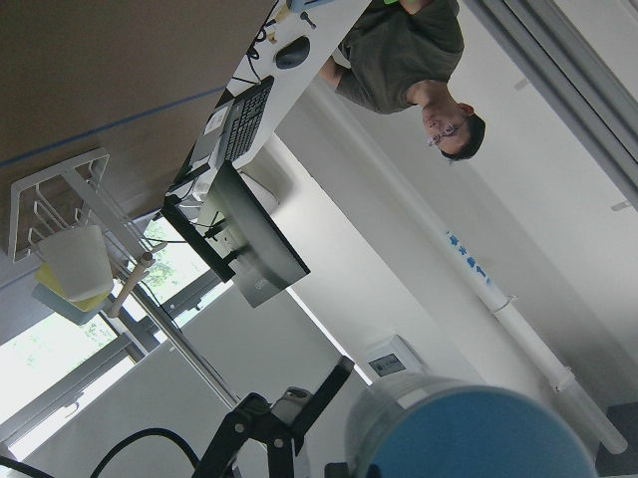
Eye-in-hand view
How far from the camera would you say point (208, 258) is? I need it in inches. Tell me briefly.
Close to 48.0 in.
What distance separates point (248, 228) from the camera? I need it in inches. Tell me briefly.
43.9 in or so.
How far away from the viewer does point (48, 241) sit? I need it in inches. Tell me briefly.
22.7 in or so.
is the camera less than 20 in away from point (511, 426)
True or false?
true
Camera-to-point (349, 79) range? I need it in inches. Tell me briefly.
About 73.1 in from the camera.
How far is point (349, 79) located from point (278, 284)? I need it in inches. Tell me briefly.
I get 41.1 in.
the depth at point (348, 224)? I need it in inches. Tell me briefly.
96.4 in, roughly.
